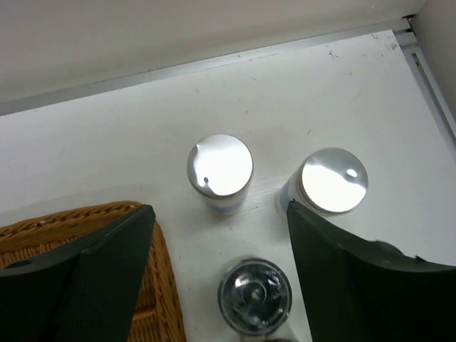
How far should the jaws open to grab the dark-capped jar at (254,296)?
6.2 cm.

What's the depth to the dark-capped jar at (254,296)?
23.2 cm.

